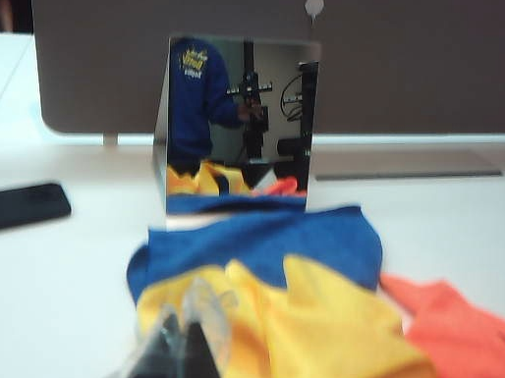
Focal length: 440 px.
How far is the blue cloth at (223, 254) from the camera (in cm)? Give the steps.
Physical size: about 29.4 cm
Opposite edges: (131, 260), (380, 246)
Size in the image = sqrt((380 - 131)^2 + (260 - 246)^2) = 249 px
Depth = focal length * physical size / size in the image = 440 * 29.4 / 249 = 52.0 cm
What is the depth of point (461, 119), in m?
0.882
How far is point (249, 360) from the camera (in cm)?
37.1
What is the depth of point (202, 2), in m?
0.652
